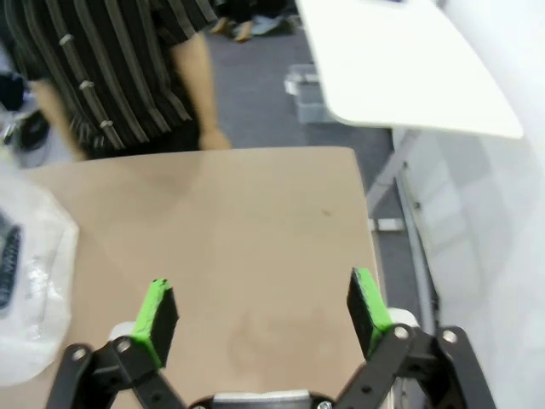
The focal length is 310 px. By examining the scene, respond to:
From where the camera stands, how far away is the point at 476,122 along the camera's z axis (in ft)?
2.176

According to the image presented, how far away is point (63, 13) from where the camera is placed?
0.375 meters

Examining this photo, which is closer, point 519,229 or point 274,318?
point 274,318

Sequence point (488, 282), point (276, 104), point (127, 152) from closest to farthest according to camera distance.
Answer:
point (127, 152) < point (488, 282) < point (276, 104)

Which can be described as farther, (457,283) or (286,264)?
(457,283)

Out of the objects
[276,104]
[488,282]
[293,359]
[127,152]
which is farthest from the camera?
[276,104]

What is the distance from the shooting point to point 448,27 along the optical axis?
0.904 m

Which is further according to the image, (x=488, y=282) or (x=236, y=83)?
(x=236, y=83)

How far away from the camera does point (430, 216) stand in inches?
56.61

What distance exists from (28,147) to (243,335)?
7.346 feet

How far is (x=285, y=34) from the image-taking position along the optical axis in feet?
7.478

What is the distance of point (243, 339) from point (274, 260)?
13.9 centimetres

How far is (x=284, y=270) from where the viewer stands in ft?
1.625

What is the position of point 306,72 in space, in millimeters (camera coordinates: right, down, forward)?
(208, -866, 1804)

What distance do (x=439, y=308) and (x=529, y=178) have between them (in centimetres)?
80.4

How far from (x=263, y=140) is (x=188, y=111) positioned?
1047 mm

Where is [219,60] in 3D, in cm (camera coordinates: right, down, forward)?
(-40.2, -111.7, 209.9)

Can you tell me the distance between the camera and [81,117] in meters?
0.580

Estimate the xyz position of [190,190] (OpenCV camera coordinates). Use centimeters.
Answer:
(-15.3, -3.7, 55.7)

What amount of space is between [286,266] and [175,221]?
0.210m

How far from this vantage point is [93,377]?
0.254 feet

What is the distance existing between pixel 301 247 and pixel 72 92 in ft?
1.839

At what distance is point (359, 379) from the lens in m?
0.072
